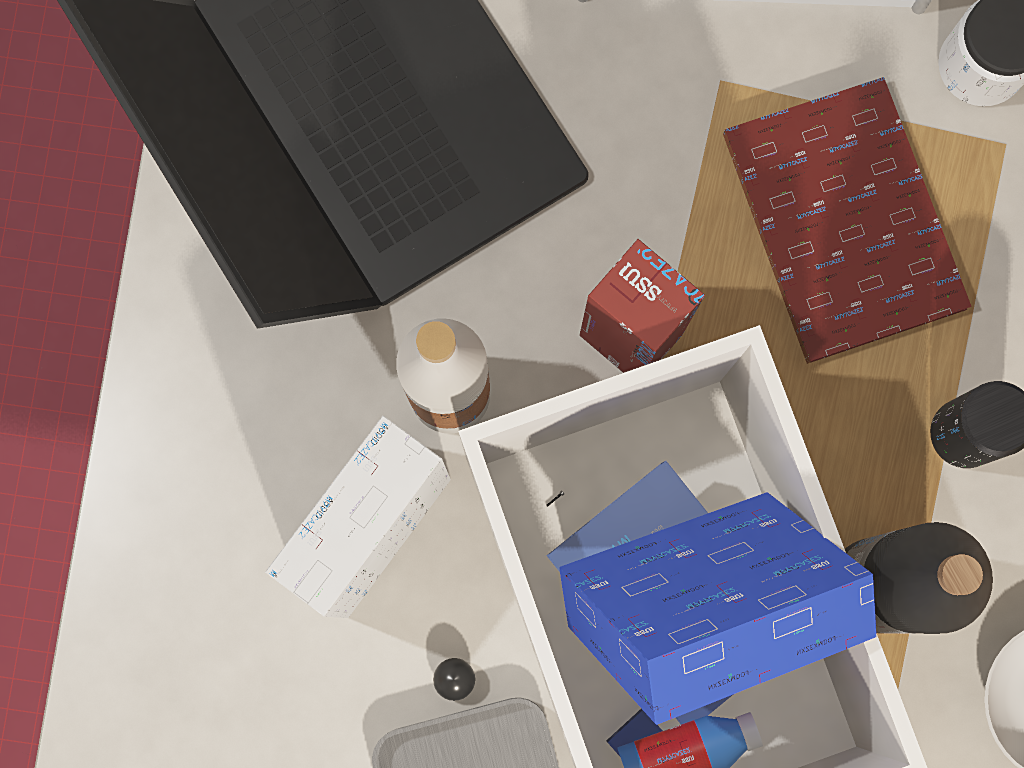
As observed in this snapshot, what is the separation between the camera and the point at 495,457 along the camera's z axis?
1.589m

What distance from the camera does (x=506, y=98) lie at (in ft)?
5.439

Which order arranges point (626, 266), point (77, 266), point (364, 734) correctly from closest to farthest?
1. point (626, 266)
2. point (364, 734)
3. point (77, 266)

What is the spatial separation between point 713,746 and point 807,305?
432 millimetres

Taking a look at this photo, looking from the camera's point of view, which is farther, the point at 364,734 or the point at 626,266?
the point at 364,734

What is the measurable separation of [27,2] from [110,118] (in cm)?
22.2

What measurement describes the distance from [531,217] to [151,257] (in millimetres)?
363

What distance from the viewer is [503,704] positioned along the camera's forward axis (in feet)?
5.127

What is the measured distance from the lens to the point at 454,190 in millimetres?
1644

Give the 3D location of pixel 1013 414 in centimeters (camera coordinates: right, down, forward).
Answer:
(43.4, 2.6, 150.3)

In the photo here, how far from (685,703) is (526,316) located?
467 mm

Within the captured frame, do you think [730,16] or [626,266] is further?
[730,16]

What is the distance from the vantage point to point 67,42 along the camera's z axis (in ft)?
8.532

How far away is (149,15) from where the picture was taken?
1579 mm

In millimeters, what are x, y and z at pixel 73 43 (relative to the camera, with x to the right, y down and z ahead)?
(-656, -510, 2600)

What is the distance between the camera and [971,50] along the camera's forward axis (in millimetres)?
1577

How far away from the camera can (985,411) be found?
150.4 cm
